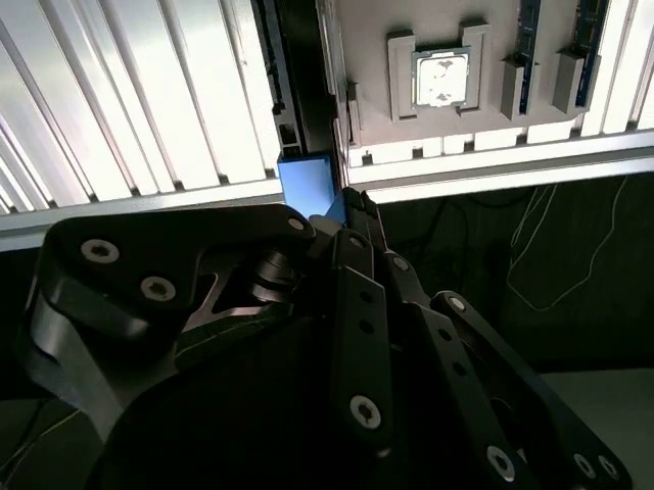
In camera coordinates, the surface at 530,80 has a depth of 25cm.
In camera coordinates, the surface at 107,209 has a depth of 35cm.
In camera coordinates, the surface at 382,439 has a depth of 6cm.
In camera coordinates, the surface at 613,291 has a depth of 150cm.
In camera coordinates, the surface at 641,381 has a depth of 169cm.
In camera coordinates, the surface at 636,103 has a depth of 29cm.
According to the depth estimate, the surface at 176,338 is 8cm from the camera.
